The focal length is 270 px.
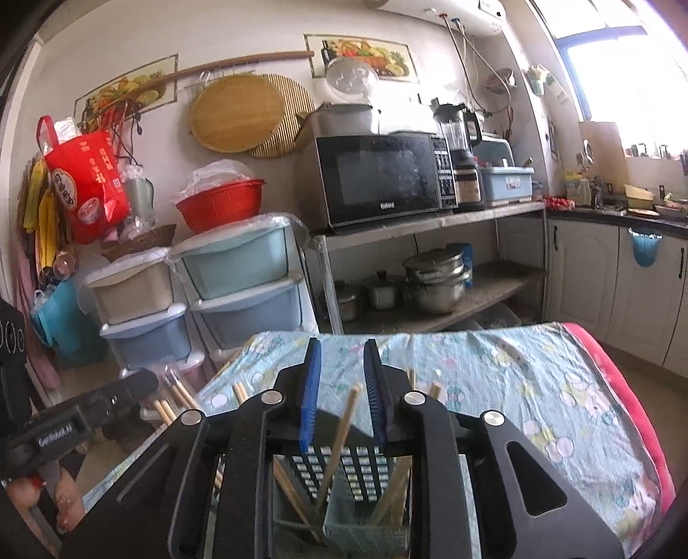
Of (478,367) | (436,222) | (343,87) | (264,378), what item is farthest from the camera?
(343,87)

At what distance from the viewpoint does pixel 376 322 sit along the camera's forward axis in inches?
37.78

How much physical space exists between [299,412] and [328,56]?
1364mm

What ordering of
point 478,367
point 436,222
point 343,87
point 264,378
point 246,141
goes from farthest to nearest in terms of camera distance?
point 343,87 > point 246,141 > point 436,222 > point 264,378 > point 478,367

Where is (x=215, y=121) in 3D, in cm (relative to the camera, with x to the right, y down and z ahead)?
(-48.1, -61.5, 78.9)

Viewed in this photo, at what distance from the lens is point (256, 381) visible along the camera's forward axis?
1.587ft

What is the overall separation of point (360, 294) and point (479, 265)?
31.51 inches

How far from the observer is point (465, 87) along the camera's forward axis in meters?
1.146

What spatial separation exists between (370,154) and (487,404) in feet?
2.234

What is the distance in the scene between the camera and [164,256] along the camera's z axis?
599 millimetres

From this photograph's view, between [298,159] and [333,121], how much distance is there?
0.230 meters

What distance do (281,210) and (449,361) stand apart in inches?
31.93

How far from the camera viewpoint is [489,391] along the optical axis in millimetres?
334

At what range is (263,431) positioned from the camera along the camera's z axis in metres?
0.065

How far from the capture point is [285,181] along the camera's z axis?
96.4cm

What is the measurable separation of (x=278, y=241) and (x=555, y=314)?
142.1 cm

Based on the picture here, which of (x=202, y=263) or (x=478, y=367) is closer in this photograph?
(x=478, y=367)

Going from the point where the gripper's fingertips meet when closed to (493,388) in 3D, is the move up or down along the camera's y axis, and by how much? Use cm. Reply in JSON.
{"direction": "down", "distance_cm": 12.7}

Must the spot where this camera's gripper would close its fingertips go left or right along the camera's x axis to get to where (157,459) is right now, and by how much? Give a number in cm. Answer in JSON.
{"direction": "left", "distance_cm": 5.1}

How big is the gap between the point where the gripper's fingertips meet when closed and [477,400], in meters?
0.311

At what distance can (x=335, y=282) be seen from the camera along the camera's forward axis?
1.054 metres

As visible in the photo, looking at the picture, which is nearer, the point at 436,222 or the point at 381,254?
the point at 436,222

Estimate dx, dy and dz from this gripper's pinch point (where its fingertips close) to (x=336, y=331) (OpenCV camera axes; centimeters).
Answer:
(-1.4, 10.0, 60.4)

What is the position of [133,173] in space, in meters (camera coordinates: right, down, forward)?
(-0.780, -0.407, 0.700)

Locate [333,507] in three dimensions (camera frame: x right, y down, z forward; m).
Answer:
(-0.006, 0.166, 0.143)

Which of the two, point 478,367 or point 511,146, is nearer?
point 478,367

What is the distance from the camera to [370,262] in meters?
1.136
